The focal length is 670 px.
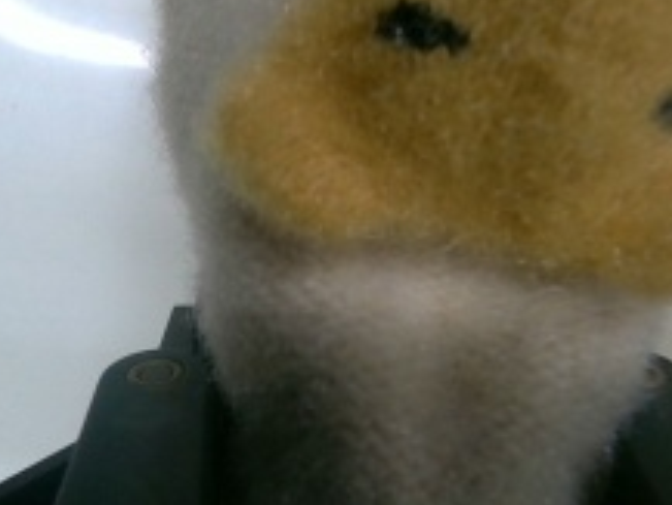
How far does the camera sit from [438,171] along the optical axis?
6.2 centimetres

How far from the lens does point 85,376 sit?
0.166 meters

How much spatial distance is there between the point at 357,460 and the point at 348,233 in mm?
22

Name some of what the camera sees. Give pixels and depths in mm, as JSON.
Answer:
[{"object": "plush toy", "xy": [459, 224], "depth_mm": 63}]

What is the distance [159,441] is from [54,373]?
0.111 m

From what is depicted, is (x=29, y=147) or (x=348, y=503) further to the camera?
(x=29, y=147)

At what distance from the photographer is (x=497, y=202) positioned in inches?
2.43

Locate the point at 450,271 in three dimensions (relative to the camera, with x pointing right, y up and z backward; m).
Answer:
(0.011, -0.002, -0.063)

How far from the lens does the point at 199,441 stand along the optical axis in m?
0.067

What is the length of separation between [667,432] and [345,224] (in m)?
0.040

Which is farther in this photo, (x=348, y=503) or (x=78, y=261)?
(x=78, y=261)

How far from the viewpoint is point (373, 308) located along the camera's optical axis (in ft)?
0.208

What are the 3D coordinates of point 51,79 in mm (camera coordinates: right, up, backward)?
(-73, 44, -171)

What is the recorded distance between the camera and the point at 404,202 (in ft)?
0.206

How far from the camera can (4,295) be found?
16.3 centimetres

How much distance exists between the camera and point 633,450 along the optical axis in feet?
0.219

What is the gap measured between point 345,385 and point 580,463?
0.024 m
